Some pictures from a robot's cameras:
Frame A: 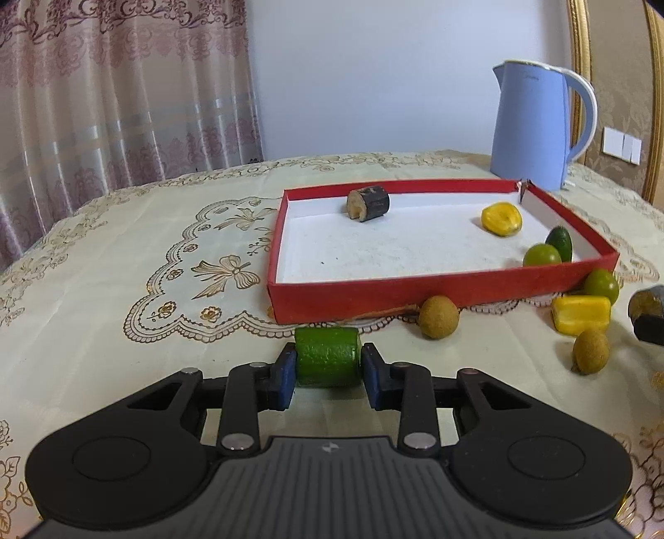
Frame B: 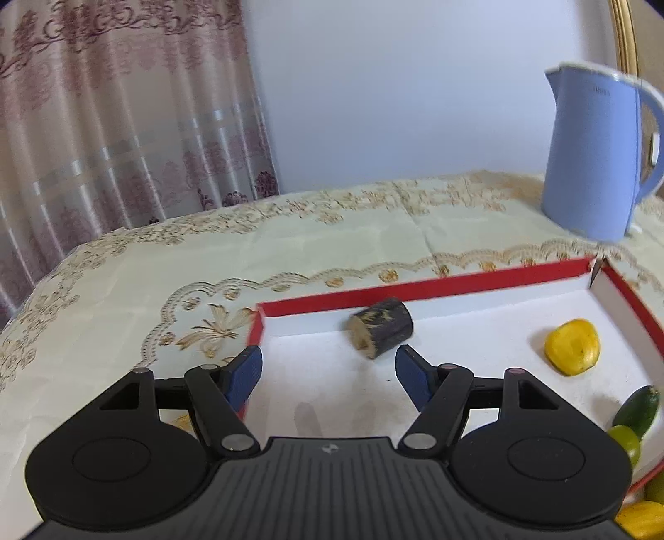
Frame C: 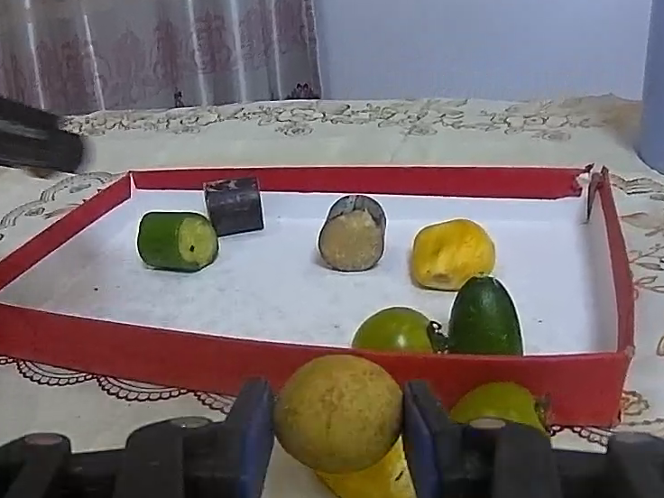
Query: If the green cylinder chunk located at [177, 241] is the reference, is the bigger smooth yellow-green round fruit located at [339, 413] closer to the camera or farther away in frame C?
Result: closer
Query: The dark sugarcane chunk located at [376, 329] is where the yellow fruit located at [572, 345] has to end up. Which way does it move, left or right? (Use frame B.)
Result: left
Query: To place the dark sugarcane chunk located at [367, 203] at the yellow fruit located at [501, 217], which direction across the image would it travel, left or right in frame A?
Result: right
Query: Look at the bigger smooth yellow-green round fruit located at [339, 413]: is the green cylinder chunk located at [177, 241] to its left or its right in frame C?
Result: left
